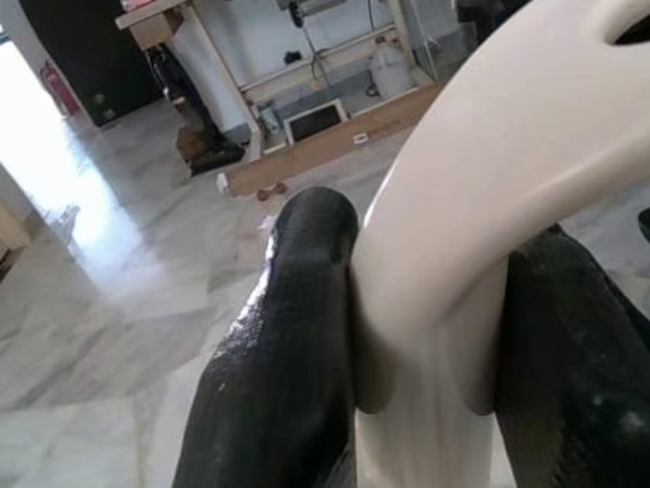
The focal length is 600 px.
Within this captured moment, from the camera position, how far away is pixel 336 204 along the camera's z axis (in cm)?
9.5

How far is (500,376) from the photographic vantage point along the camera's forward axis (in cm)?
8.1

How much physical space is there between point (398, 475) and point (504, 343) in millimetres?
25

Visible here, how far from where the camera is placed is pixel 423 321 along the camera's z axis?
0.068 metres

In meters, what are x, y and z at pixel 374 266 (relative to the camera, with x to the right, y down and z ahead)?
(0.006, 0.003, 0.069)

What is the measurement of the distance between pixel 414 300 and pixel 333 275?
0.038 ft

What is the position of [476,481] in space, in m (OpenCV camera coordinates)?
(0.027, 0.041, 0.103)

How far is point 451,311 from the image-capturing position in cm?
6.7

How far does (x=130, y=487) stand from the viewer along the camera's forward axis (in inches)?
47.90

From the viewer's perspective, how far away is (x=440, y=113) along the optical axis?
66mm

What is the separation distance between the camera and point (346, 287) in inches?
2.85

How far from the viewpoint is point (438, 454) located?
3.42 inches

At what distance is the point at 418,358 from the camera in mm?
72

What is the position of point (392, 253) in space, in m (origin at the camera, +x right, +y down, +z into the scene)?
(0.008, 0.001, 0.066)
